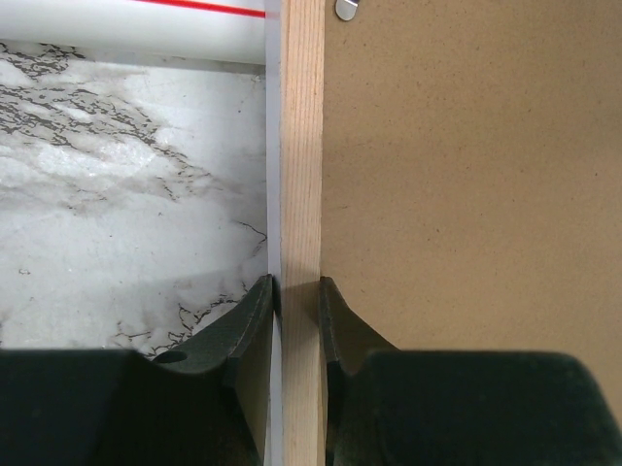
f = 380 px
**Question:** Estimate the distance between the camera and the surface at <464, 208>. Answer in mm. Return JSON.
**Answer:** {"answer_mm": 167}

**Question:** How far is the surface at <271, 138> from me, looking through this camera, in mm? Return JSON.
**Answer:** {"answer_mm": 138}

**Question:** The surface at <253, 133>: less than 90 millimeters from camera? Return JSON.
**Answer:** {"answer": false}

**Question:** Can you measure the surface at <464, 208> to the surface at <271, 138>, in mm? Return JSON.
**Answer:** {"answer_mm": 89}

**Question:** What's the z-distance of the surface at <582, 303> from the camera, in mm? Return JSON.
**Answer:** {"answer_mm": 203}

**Question:** Is the surface at <313, 396> nearer than 200 millimeters to the camera or not? Return JSON.
**Answer:** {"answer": true}

